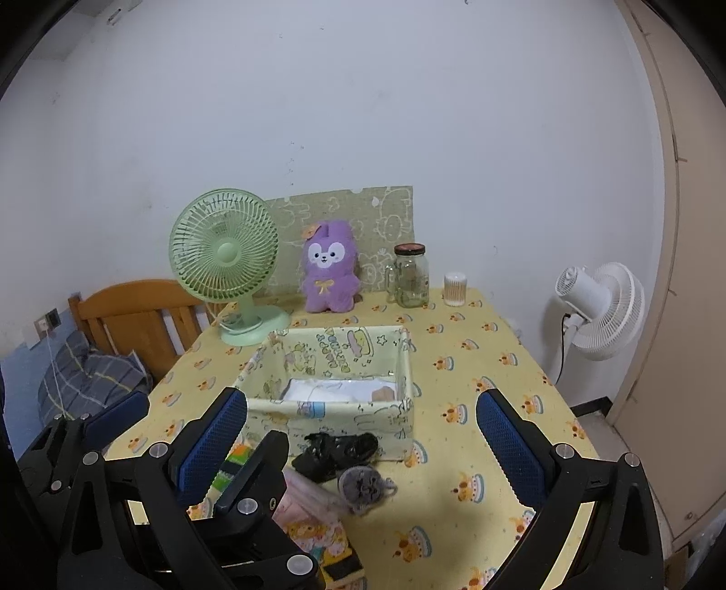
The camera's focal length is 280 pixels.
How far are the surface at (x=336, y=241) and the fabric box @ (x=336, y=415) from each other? 0.473 m.
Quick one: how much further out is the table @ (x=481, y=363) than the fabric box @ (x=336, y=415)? 0.176 m.
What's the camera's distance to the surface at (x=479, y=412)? 0.105 m.
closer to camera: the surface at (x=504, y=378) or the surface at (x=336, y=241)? The surface at (x=504, y=378).
